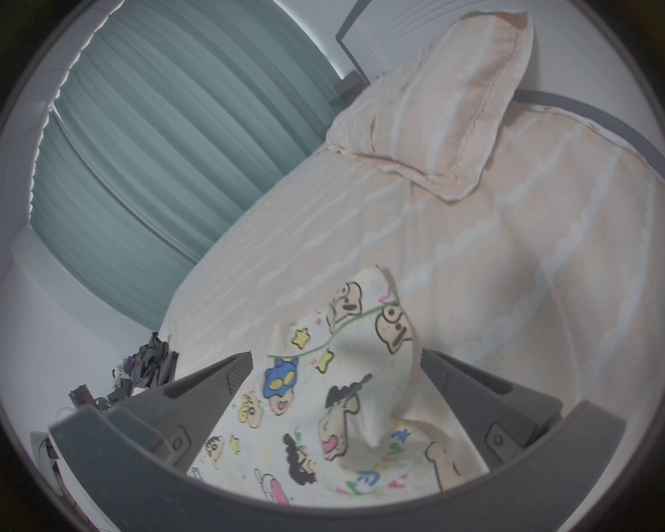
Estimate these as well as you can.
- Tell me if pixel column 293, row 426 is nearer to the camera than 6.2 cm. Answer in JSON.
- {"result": false}
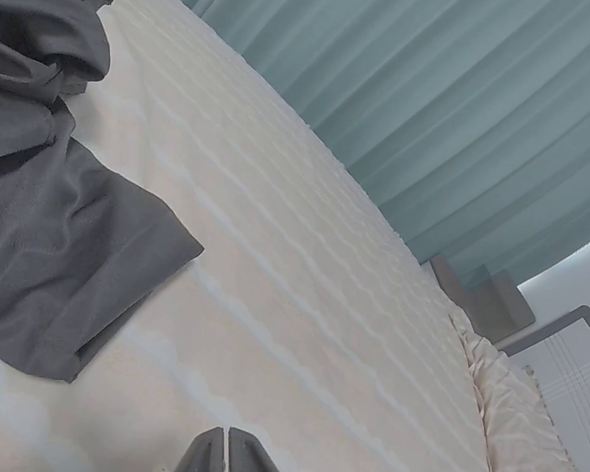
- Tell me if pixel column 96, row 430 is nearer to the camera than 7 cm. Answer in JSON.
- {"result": false}
